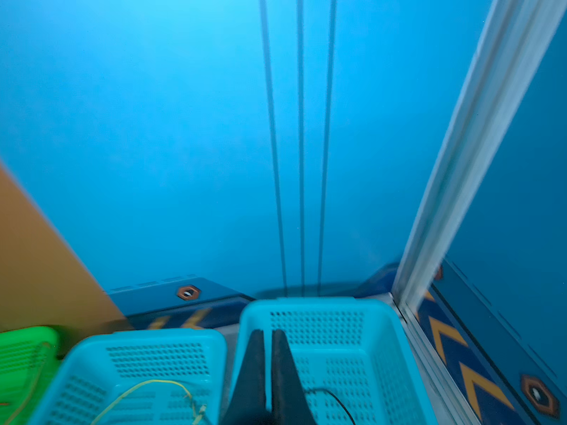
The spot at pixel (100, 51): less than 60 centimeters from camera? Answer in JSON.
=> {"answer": true}
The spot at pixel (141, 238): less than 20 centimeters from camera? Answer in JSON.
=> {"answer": false}
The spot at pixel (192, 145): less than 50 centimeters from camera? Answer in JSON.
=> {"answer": true}
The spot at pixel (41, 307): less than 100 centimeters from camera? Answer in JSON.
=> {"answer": true}
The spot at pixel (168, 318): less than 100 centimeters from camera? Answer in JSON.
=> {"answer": true}
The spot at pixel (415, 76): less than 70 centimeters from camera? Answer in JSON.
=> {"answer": true}
